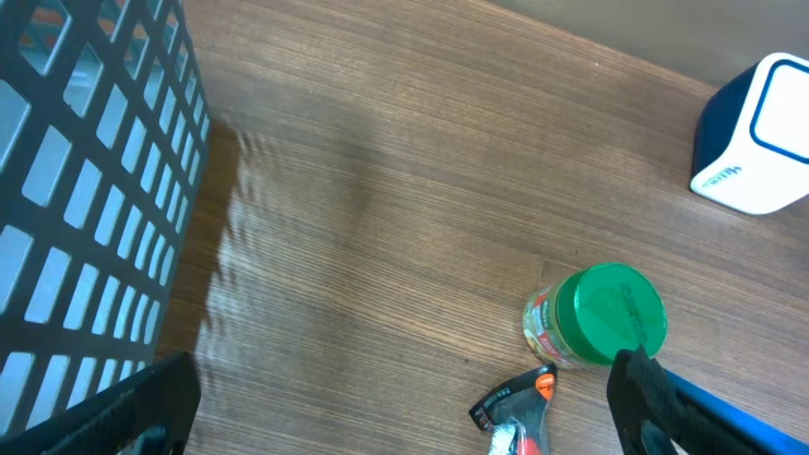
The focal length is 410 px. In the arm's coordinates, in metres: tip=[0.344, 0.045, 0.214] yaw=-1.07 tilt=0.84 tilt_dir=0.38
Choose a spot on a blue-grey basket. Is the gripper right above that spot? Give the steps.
Blue-grey basket: pixel (105, 121)
Where the gripper would land: (360, 385)
Gap right in the picture ≈ -0.118 m
Gap up in the picture ≈ 0.099 m
Picture right, in the arm's axes = (cos(yaw), sin(yaw)) = (cos(-1.07), sin(-1.07)) = (0.480, -0.877)
Picture up, in the arm's axes = (-sin(yaw), cos(yaw)) = (0.877, 0.480)
Move = gap right × picture right + gap up × picture up = -0.118 × (0.480, -0.877) + 0.099 × (0.877, 0.480) = (0.030, 0.151) m
Goal = tip + move = (0.344, 0.045) + (0.030, 0.151) = (0.374, 0.196) m
Distance to move = √(0.030² + 0.151²) = 0.154 m
Lined up (within 0.02 m)? 0.154 ≥ 0.02, so no
